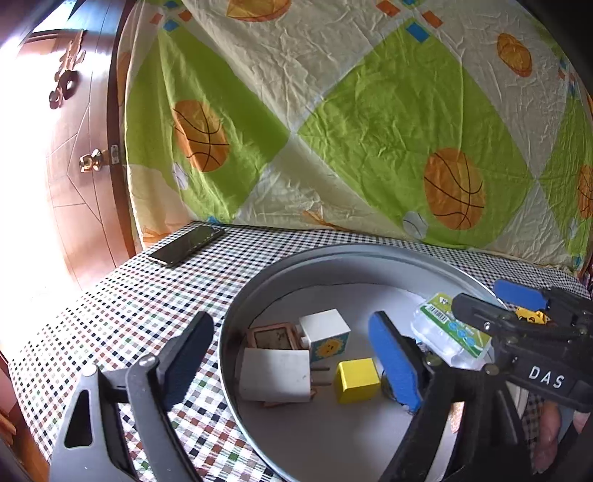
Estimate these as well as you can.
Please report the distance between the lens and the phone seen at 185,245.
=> The camera is separated from the phone seen at 185,245 by 15.7 inches.
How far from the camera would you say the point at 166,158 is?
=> The distance from the camera to the point at 166,158 is 17.5 inches.
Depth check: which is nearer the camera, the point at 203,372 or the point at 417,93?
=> Looking at the point at 203,372 and the point at 417,93, the camera sits closer to the point at 203,372.
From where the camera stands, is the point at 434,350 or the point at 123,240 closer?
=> Between the point at 434,350 and the point at 123,240, the one more in the foreground is the point at 434,350.
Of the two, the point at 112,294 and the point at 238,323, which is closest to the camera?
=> Between the point at 112,294 and the point at 238,323, the one closer to the camera is the point at 238,323.
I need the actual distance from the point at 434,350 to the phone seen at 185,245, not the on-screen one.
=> The distance separating the point at 434,350 and the phone seen at 185,245 is roughly 16.4 inches.
